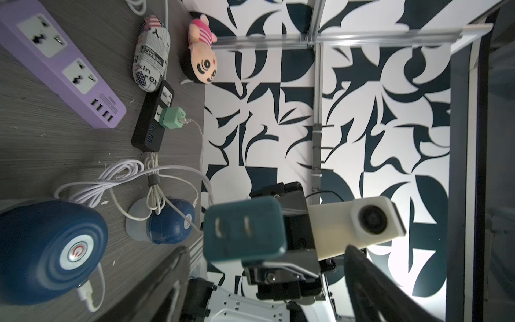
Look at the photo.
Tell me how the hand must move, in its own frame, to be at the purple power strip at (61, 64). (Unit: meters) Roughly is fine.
0.25 m left, 0.08 m up, 0.19 m forward.
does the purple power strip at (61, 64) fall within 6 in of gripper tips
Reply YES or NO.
NO.
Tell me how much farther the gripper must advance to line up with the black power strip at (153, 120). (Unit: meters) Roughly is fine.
0.32 m.
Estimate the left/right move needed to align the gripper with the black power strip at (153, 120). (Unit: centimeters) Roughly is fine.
24 cm left.
